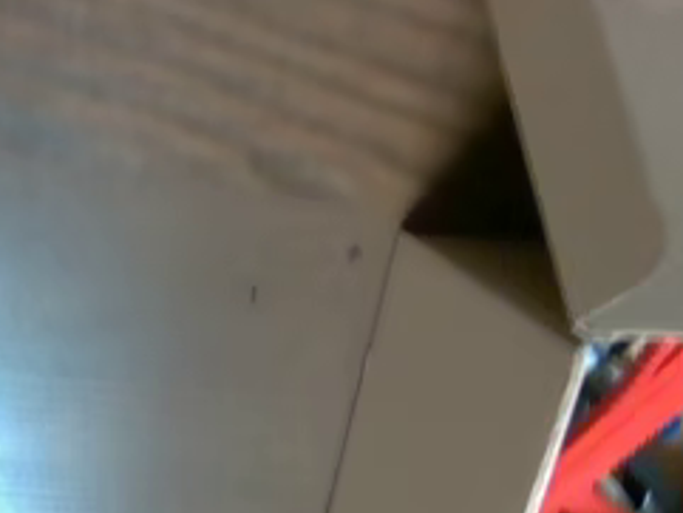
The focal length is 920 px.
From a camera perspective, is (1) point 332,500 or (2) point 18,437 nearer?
(2) point 18,437

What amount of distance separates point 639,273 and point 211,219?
13.0 cm

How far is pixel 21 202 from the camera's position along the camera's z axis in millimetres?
275

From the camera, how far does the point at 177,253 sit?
0.999ft

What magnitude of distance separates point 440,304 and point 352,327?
0.04 metres

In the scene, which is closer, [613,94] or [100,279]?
[613,94]

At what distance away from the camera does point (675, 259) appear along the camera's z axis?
271 mm

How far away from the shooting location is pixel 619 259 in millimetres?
252

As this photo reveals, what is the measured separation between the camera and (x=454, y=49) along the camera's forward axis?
324 millimetres

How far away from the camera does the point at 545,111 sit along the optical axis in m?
0.28

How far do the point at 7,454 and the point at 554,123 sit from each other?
0.20 m

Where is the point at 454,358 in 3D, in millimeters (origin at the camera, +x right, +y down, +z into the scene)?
(34, 33, 306)

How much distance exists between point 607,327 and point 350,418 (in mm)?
134

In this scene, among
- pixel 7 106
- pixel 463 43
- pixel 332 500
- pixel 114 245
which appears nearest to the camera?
pixel 7 106

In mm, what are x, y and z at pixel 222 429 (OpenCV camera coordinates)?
(-44, 64, 337)

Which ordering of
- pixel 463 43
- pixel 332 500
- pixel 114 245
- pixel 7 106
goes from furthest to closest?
pixel 332 500
pixel 463 43
pixel 114 245
pixel 7 106

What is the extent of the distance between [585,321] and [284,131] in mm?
112

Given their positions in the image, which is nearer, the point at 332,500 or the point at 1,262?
the point at 1,262

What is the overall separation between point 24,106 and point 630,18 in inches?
7.55

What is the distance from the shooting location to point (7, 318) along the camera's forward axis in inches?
11.23

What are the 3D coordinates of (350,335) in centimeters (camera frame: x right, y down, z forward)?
(0.2, 3.0, 34.7)

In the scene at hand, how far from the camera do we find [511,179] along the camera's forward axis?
353 mm

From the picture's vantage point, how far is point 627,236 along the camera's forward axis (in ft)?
0.82
